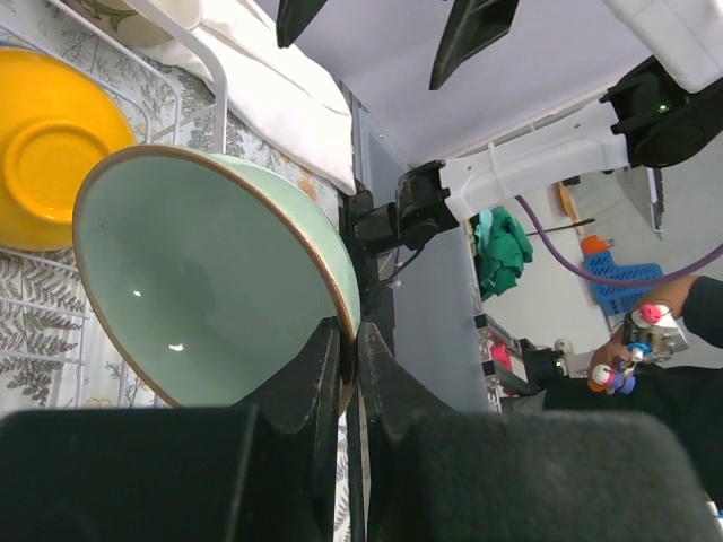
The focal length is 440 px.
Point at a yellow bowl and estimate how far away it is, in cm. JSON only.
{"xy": [61, 124], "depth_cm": 21.3}
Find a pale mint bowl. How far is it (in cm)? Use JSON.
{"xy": [215, 265], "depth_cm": 17.6}
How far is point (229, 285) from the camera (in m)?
0.18
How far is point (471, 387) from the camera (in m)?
0.85
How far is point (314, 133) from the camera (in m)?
0.59
